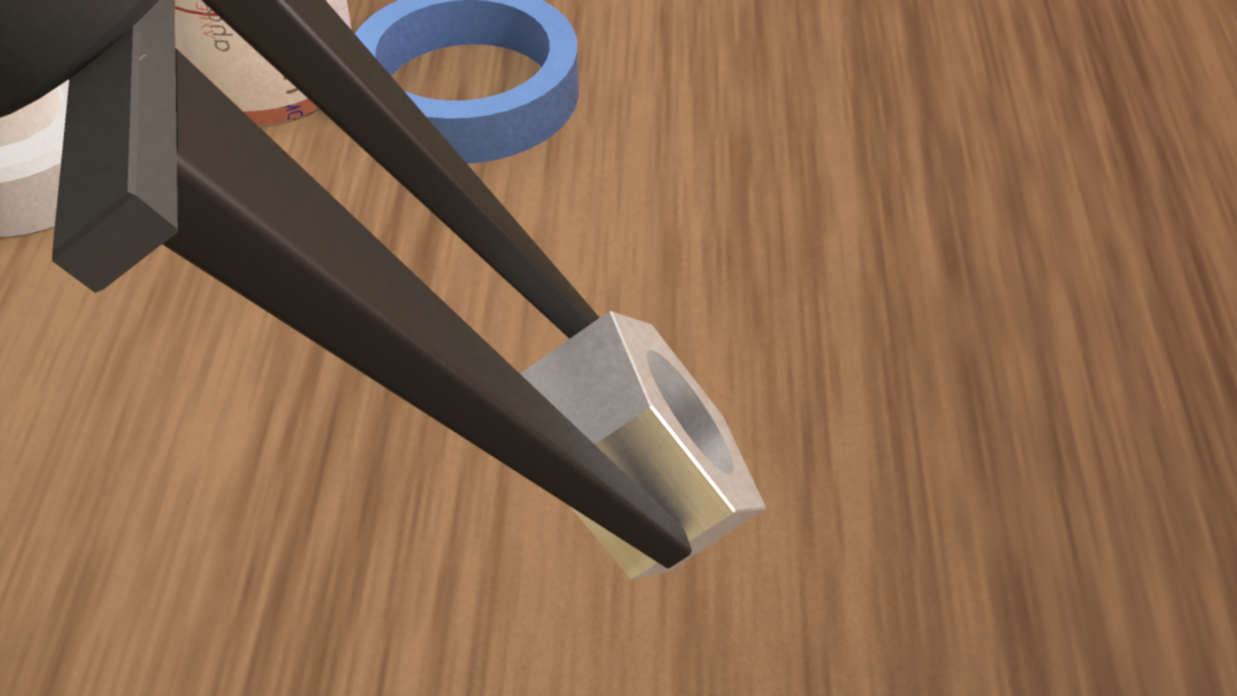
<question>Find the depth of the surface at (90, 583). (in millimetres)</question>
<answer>The z-distance from the camera to the surface at (90, 583) is 482 mm.</answer>
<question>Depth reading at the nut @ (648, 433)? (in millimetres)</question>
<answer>Seen from the camera, the nut @ (648, 433) lies at a depth of 228 mm.</answer>
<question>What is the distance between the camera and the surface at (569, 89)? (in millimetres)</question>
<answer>The distance from the camera to the surface at (569, 89) is 642 mm.</answer>
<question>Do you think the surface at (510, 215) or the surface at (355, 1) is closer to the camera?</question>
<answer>Of the surface at (510, 215) and the surface at (355, 1), the camera is closer to the surface at (510, 215).</answer>
